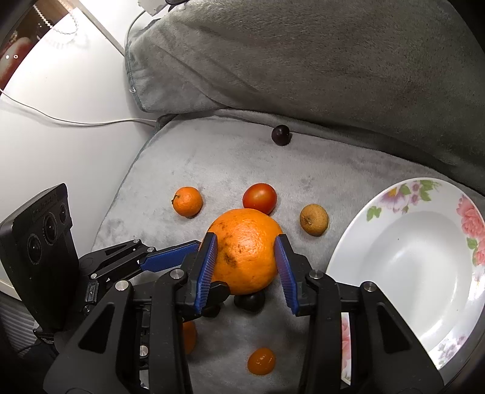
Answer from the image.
If you're looking at the small orange at (187, 198) in the image and want to look at the red tomato at (260, 197) next, which way do you shift your gaze, right or left?
right
Which appears later when sweeping across the photo from right to left, the small orange at (187, 198) or the red tomato at (260, 197)?
the small orange
